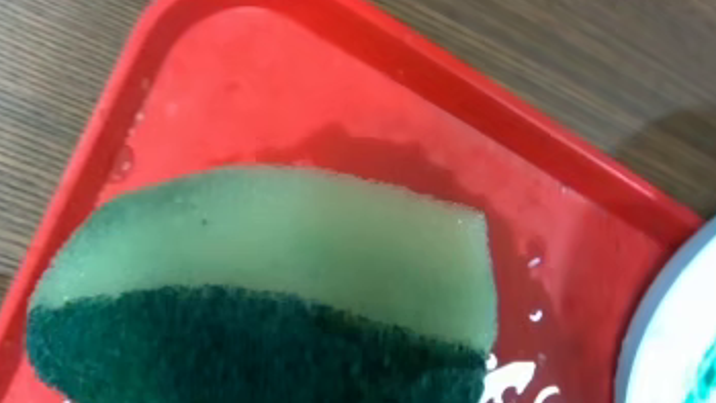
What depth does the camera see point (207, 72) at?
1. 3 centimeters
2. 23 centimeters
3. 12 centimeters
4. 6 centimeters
2

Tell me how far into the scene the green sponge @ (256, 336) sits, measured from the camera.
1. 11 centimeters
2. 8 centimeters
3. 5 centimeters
2

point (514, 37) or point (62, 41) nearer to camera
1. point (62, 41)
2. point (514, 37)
1

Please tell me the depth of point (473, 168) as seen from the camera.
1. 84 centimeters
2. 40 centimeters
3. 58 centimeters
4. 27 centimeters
4

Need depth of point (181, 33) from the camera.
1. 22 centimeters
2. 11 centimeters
1

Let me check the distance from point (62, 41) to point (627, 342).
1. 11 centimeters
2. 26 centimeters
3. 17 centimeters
2

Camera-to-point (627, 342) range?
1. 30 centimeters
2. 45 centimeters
1

